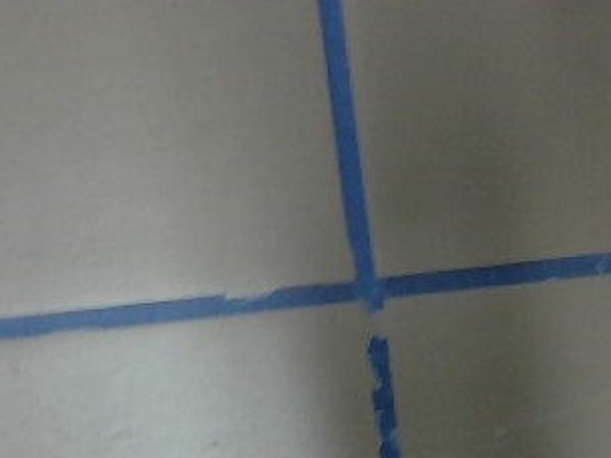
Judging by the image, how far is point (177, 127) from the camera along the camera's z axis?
40.7cm

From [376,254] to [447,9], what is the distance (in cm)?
10.9

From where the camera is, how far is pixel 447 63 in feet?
1.323

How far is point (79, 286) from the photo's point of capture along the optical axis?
0.416m

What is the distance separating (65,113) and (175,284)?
86mm

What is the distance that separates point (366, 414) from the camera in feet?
1.390

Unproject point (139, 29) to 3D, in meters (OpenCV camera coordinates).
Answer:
(-0.069, -0.083, 0.401)

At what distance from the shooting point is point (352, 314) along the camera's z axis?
1.370ft

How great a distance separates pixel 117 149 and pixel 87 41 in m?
0.046

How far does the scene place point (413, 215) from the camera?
41.2 centimetres

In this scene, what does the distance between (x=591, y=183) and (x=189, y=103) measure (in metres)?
0.178

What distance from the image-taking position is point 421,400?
16.64 inches

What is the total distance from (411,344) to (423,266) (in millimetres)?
36

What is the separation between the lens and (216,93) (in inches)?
15.93

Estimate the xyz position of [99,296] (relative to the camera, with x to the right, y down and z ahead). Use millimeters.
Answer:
(-90, 30, 417)

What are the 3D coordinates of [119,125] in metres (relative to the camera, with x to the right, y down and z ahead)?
(-0.079, -0.044, 0.406)

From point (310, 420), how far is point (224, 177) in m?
0.116

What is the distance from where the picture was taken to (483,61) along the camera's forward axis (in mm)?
403
